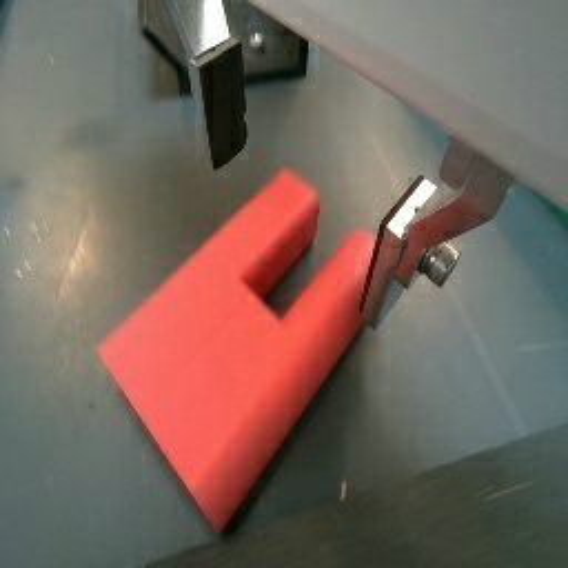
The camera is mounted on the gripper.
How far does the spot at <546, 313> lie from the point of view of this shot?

Approximately 15.8 cm

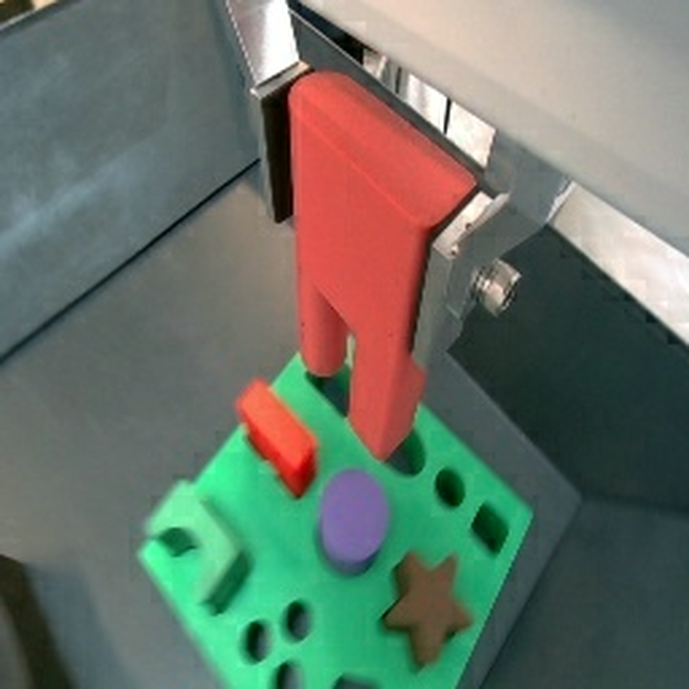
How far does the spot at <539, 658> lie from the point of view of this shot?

Approximately 32.7 cm

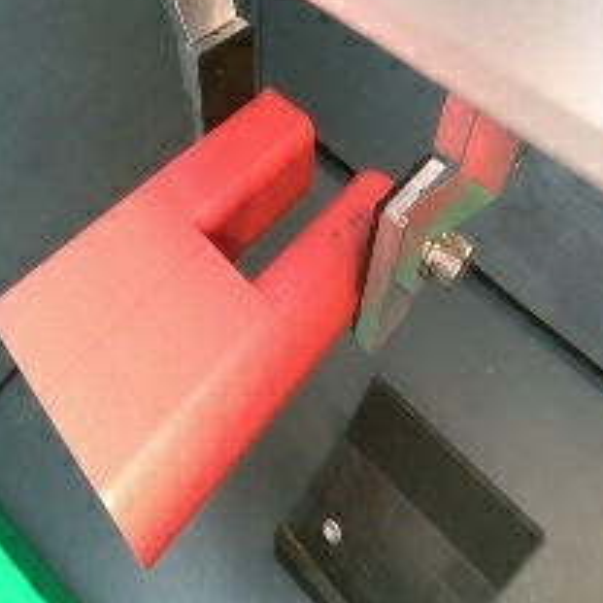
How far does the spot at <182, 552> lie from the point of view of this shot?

Approximately 28.6 cm

